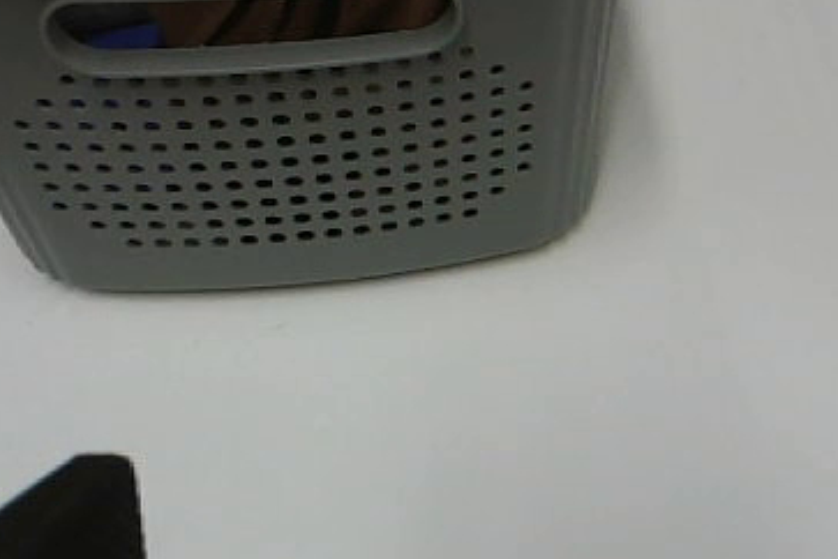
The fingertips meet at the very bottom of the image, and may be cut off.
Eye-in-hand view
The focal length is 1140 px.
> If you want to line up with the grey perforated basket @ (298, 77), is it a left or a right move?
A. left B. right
A.
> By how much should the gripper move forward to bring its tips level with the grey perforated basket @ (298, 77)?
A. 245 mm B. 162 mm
A.
